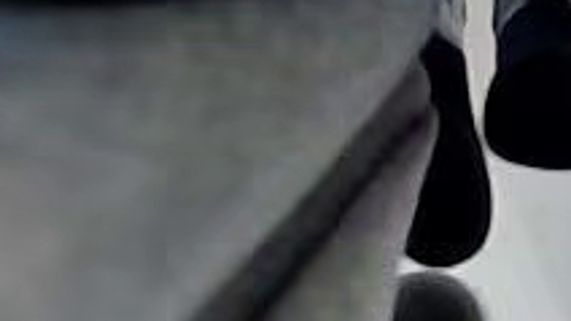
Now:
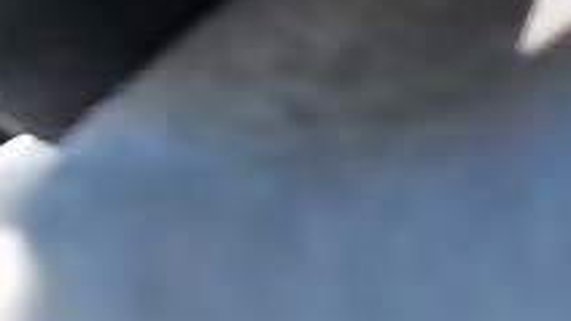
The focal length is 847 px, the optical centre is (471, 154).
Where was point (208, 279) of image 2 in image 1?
out of view
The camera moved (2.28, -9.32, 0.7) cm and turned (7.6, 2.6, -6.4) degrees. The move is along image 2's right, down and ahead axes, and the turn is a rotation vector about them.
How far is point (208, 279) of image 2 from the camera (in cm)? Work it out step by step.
In image 1: out of view, so can't triangulate
Depth by eye: about 8.0 cm
